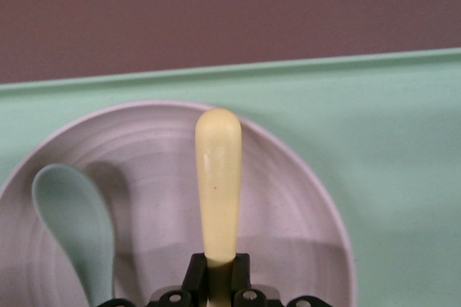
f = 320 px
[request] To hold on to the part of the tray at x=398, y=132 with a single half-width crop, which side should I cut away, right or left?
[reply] left
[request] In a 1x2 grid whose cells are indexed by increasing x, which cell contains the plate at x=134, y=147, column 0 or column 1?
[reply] column 0
